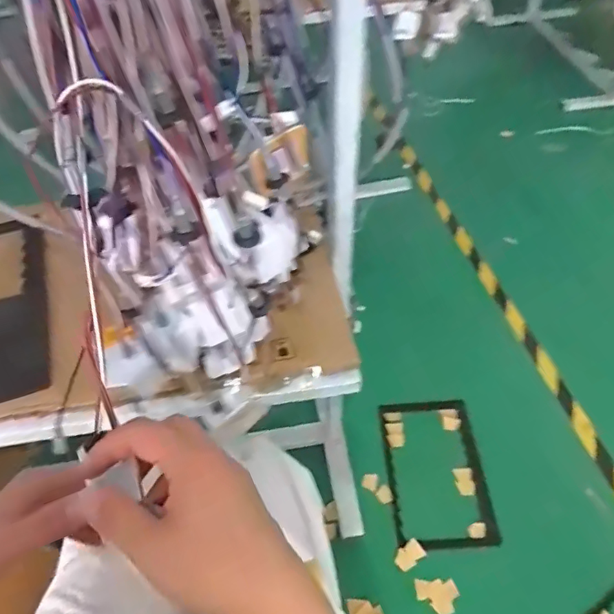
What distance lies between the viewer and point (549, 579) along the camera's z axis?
1030 millimetres

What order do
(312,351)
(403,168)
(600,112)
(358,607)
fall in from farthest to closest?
(600,112) → (403,168) → (358,607) → (312,351)

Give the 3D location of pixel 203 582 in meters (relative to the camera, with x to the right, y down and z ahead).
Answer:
(-0.050, 0.132, 0.241)

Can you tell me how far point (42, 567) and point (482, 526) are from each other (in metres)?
0.846

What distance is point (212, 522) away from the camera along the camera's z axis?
25.1 cm

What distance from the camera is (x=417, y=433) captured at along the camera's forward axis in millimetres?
1228

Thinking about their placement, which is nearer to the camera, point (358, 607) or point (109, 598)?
point (109, 598)

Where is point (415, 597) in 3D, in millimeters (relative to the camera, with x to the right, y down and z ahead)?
(224, 600, 1038)

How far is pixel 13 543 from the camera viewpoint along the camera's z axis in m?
0.307

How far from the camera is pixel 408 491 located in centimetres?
115.4

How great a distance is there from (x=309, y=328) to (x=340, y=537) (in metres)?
0.608

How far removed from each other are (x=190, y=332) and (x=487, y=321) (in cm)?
109.9

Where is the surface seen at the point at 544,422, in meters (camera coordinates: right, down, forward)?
(0.582, 0.282, 1.230)

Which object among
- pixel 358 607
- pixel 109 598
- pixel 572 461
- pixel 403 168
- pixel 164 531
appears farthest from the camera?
pixel 403 168

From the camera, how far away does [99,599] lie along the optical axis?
1.718 feet

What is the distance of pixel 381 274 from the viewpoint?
1.677 meters

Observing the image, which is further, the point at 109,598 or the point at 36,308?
the point at 36,308

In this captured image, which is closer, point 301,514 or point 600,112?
point 301,514

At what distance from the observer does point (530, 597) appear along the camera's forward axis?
3.348ft

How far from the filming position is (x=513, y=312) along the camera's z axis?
1464mm

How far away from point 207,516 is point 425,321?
129.8 centimetres

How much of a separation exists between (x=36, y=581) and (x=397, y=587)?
69.9cm

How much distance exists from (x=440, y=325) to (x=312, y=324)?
85.5 centimetres
